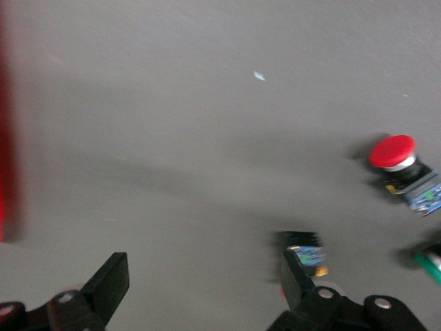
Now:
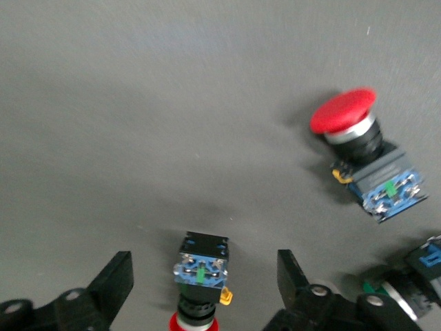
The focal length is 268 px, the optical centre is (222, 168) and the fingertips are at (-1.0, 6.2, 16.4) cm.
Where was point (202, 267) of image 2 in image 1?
[306, 254]
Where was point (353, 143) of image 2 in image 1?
[402, 171]
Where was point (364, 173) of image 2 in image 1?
[411, 188]
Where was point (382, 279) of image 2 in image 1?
[429, 250]
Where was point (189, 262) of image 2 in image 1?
[297, 251]
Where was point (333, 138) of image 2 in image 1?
[387, 169]
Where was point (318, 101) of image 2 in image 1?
[373, 141]
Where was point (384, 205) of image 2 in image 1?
[426, 206]
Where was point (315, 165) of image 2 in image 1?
[373, 181]
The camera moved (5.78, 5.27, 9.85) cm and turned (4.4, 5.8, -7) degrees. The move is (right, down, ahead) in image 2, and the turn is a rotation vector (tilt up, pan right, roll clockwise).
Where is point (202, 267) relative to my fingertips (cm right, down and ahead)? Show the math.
Same point in image 1: (306, 254)
Lens distortion: small
Corrected for the turn = (306, 254) rotated by (-4.4, -5.8, 7) degrees = (267, 283)
Disparity in x = 267 - 202 = 65 px
Pixels from centre = 267 - 222 = 45 px
Depth = (focal length * move right - pixels from centre * move ahead) / disparity = (268 * 5.78 - 45 * 9.85) / 65 = (1549.04 - 443.25) / 65 = 1105.79 / 65 = 17.0 cm
Right of the camera = (x - centre x) * depth / focal length = (202 - 222) * 17.0 / 268 = -1.3 cm
Down from the camera = (y - centre y) * depth / focal length = (267 - 168) * 17.0 / 268 = 6.3 cm
Offset = (right, down, depth) - fingertips = (-1.3, 6.3, 17.0) - (-1.0, 6.2, 16.4) = (-0.3, 0.1, 0.6) cm
If I closed now, would that point be between the fingertips? maybe
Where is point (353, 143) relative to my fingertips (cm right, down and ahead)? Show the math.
Same point in image 1: (402, 171)
Lens distortion: small
Corrected for the turn = (402, 171) rotated by (-4.4, -5.8, 7) degrees = (363, 210)
Disparity in y = 210 - 143 = 67 px
Pixels from centre = 210 - 168 = 42 px
Depth = (focal length * move down - pixels from centre * move ahead) / disparity = (268 * 5.27 - 42 * 9.85) / 67 = (1412.36 - 413.7) / 67 = 998.66 / 67 = 14.9 cm
Right of the camera = (x - centre x) * depth / focal length = (353 - 222) * 14.9 / 268 = 7.3 cm
Down from the camera = (y - centre y) * depth / focal length = (143 - 168) * 14.9 / 268 = -1.4 cm
Offset = (right, down, depth) - fingertips = (7.3, -1.4, 14.9) - (-1.0, 6.2, 16.4) = (8.3, -7.6, -1.5) cm
If I closed now, would that point be between the fingertips? no
